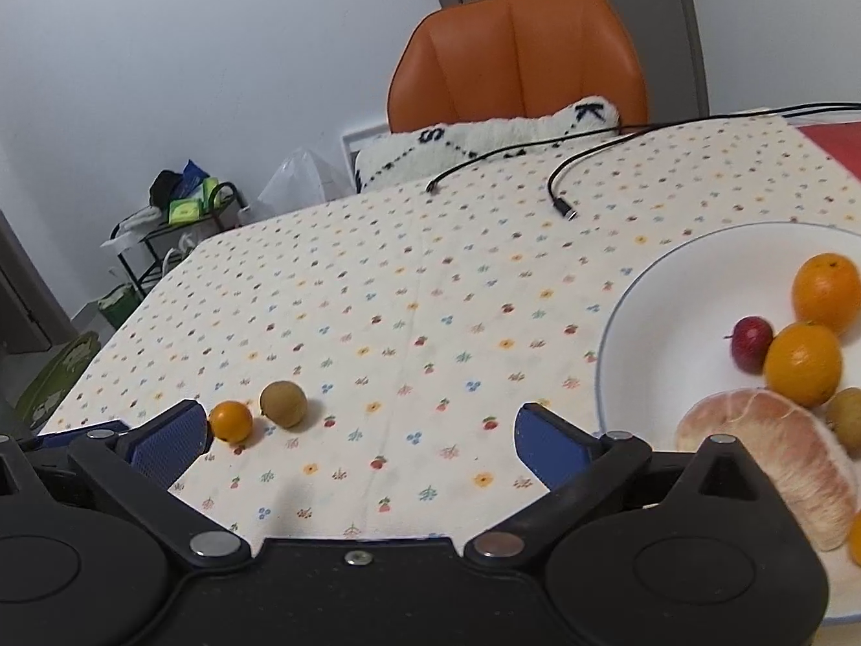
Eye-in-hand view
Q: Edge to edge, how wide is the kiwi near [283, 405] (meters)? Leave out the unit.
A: 0.028
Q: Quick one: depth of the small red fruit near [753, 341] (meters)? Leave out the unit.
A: 0.156
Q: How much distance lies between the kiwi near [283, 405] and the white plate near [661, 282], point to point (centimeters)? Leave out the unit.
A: 20.3
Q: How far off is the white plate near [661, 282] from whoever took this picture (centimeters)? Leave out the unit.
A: 19.5
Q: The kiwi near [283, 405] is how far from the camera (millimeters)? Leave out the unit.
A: 253
